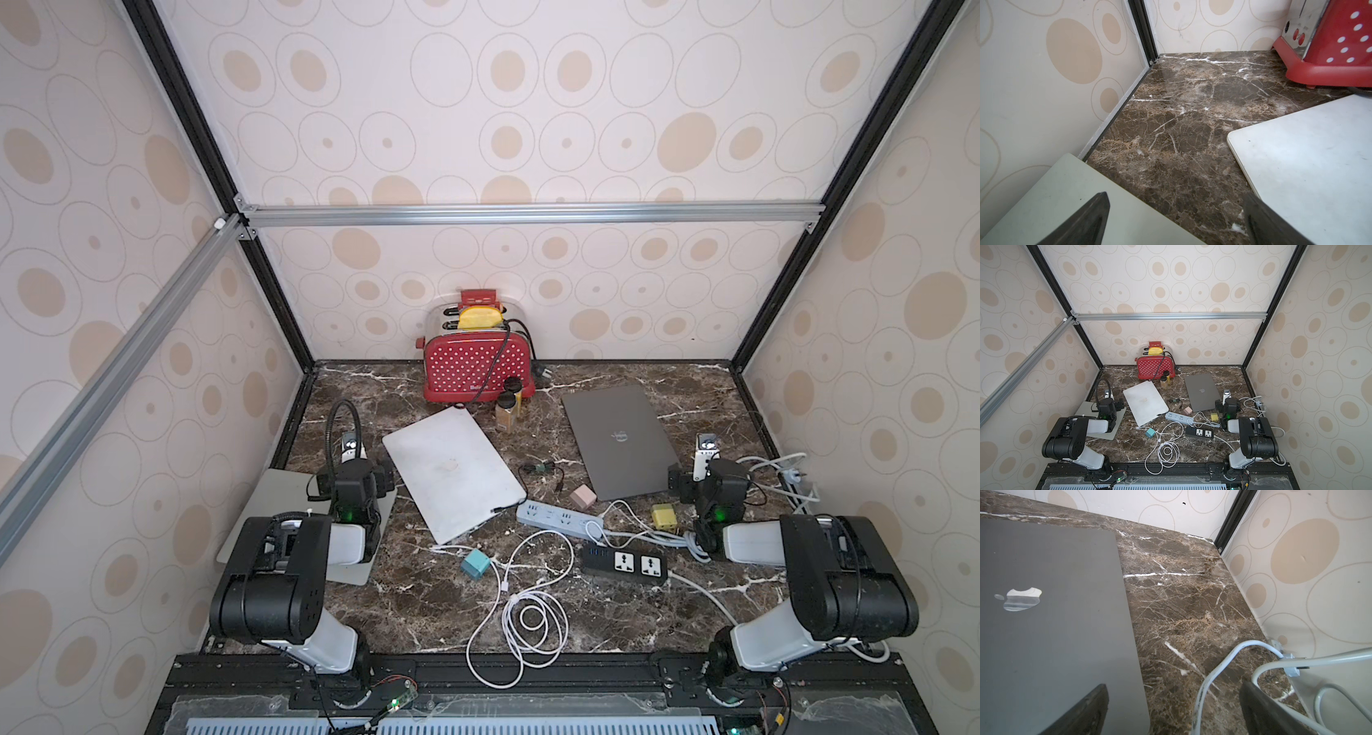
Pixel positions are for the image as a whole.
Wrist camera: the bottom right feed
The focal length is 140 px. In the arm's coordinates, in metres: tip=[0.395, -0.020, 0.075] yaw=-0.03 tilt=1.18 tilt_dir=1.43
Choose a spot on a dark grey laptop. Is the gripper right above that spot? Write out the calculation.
Dark grey laptop: at (1049, 617)
Spot straight below the gripper: (1159, 704)
Gap right in the image ~ -0.128 m
Gap up in the image ~ 0.065 m
Image right, in the arm's axes = (cos(yaw), sin(yaw)) = (cos(-0.03), sin(-0.03)) = (1.000, -0.030)
Image up, in the arm's axes = (-sin(yaw), cos(yaw)) = (0.030, 1.000)
Move = gap right * image right + gap up * image up = -0.128 * (1.000, -0.030) + 0.065 * (0.030, 1.000) = (-0.126, 0.069) m
New position = tip + move = (0.395, -0.020) + (-0.126, 0.069) = (0.269, 0.049) m
Length of the move = sqrt((-0.126)**2 + 0.069**2) = 0.144 m
Lined up (within 0.02 m)? 0.144 >= 0.02, so no
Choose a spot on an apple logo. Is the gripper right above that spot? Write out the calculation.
Apple logo: at (1018, 599)
Spot straight below the gripper: (1159, 704)
Gap right in the image ~ -0.163 m
Gap up in the image ~ 0.079 m
Image right, in the arm's axes = (cos(yaw), sin(yaw)) = (cos(-0.03), sin(-0.03)) = (1.000, -0.030)
Image up, in the arm's axes = (-sin(yaw), cos(yaw)) = (0.030, 1.000)
Move = gap right * image right + gap up * image up = -0.163 * (1.000, -0.030) + 0.079 * (0.030, 1.000) = (-0.161, 0.084) m
New position = tip + move = (0.395, -0.020) + (-0.161, 0.084) = (0.234, 0.064) m
Length of the move = sqrt((-0.161)**2 + 0.084**2) = 0.182 m
Lined up (within 0.02 m)? 0.182 >= 0.02, so no
